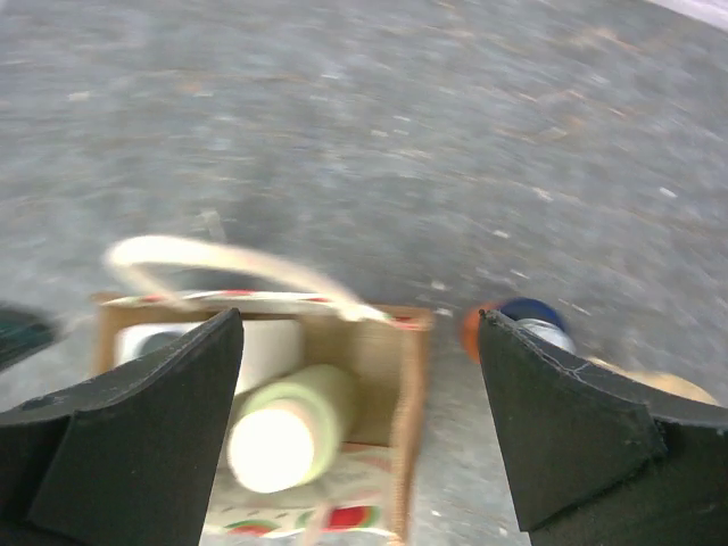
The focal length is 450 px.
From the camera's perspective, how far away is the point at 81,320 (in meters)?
0.451

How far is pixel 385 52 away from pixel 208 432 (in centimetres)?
41.9

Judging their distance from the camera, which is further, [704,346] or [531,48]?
[531,48]

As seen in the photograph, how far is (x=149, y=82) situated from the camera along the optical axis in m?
0.468

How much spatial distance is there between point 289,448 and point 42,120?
1.528 feet

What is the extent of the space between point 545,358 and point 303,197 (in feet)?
1.186

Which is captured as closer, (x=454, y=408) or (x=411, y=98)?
(x=454, y=408)

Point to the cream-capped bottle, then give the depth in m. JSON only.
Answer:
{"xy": [284, 432], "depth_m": 0.258}

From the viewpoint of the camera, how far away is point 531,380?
103mm

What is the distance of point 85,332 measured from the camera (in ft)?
1.474

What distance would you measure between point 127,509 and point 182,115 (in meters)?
0.458

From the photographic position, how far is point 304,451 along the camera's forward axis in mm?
255

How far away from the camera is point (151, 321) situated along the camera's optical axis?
11.89 inches

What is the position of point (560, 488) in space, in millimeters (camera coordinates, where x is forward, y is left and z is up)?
(89, -40, -43)

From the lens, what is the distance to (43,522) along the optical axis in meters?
0.061

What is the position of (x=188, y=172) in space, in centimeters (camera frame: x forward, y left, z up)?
(45.2, 18.0, 10.4)

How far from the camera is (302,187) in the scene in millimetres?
436

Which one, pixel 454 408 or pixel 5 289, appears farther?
pixel 5 289
